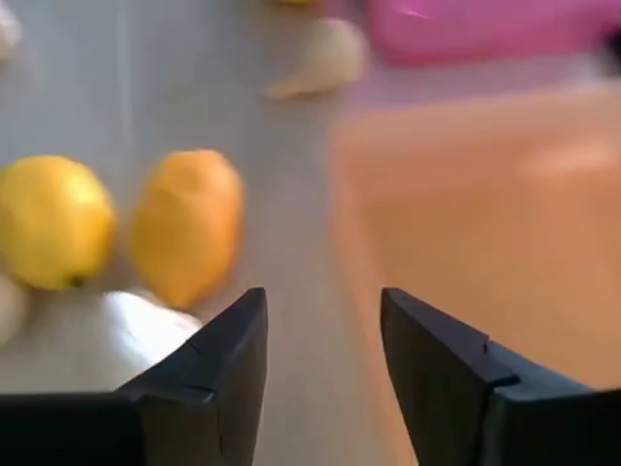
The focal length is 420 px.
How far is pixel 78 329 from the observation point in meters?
0.200

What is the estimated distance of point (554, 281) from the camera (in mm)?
240

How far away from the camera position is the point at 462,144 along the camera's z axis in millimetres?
223

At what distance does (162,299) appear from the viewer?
18.6 centimetres

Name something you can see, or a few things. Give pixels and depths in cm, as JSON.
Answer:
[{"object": "garlic bulb", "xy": [150, 329], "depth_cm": 16.0}]

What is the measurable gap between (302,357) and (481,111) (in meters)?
0.148

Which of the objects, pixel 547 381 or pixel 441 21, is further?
pixel 441 21

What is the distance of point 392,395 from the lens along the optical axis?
0.679 feet

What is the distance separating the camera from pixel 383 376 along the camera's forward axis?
0.210 m

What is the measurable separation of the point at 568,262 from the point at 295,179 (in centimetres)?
16.4

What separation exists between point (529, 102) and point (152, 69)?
223 mm

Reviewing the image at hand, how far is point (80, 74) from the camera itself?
10.30 inches

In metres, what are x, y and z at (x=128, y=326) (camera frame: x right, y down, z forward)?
(-0.069, 0.036, 0.156)

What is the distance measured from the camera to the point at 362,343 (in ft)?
0.706

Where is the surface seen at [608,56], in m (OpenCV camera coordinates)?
(0.217, -0.129, 0.314)

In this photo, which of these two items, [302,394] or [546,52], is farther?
[546,52]

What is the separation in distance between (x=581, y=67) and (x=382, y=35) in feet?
0.481

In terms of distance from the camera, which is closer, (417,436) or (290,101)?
(417,436)
